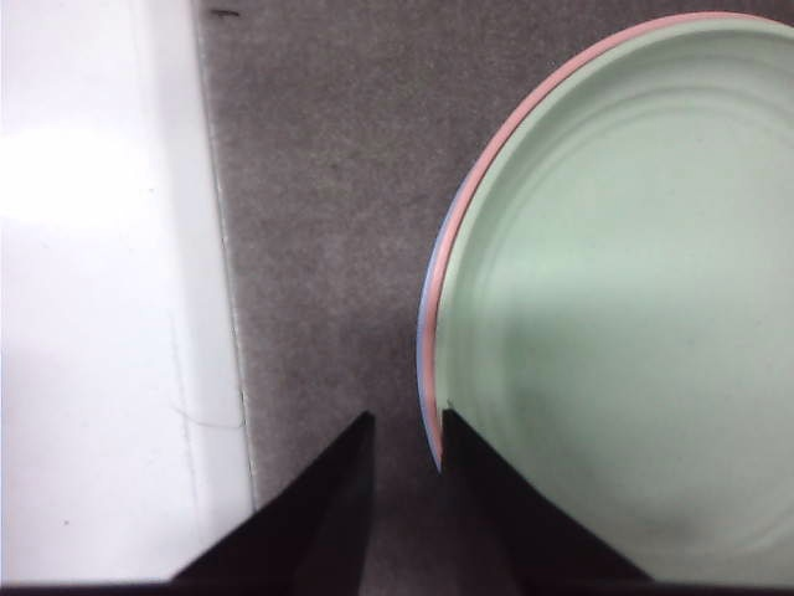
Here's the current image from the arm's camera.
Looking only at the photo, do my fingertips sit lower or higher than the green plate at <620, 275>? The fingertips are lower in the photo.
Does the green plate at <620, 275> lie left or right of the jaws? To grasp the green plate at <620, 275>, the jaws have to slide right.
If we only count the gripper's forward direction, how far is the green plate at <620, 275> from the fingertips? The along-axis distance from the fingertips to the green plate at <620, 275> works out to 7.5 centimeters.
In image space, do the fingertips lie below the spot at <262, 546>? No.
